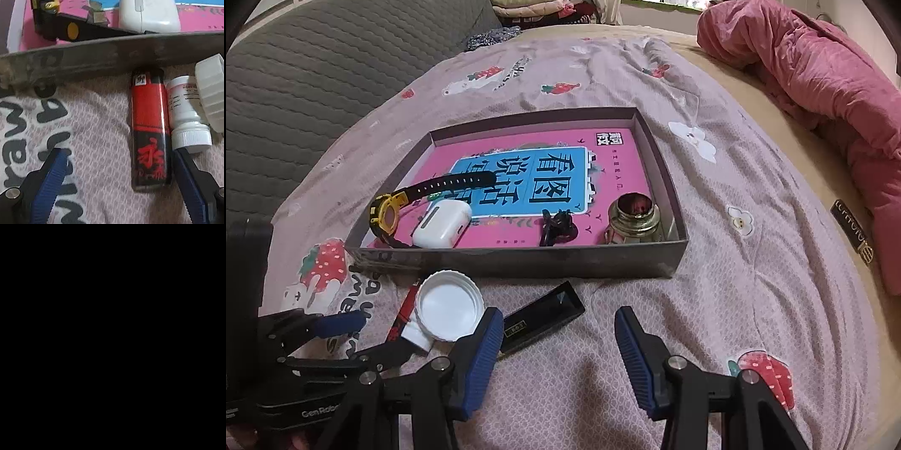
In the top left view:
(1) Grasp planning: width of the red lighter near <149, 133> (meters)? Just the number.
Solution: 0.023
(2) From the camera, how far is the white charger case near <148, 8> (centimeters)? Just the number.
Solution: 13.3
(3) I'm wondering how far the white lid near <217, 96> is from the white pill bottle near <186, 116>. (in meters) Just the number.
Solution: 0.023
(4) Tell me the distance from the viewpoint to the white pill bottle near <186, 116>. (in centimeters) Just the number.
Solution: 11.9
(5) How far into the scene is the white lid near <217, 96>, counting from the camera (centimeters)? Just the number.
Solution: 10.6
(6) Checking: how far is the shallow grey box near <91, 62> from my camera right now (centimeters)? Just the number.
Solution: 12.3
